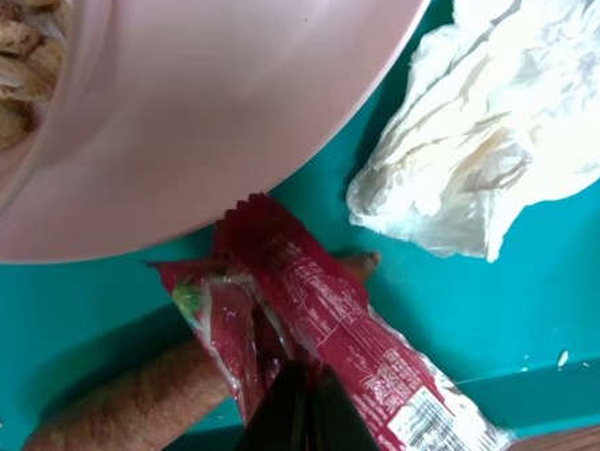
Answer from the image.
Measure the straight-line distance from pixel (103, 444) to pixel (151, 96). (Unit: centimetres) 10.1 centimetres
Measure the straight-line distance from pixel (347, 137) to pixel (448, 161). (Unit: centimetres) 2.7 centimetres
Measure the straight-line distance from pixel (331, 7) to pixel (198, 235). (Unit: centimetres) 6.8 centimetres
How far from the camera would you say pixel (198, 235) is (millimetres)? 125 millimetres
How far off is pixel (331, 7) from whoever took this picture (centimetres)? 9.6 centimetres
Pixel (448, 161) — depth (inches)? 4.0 inches
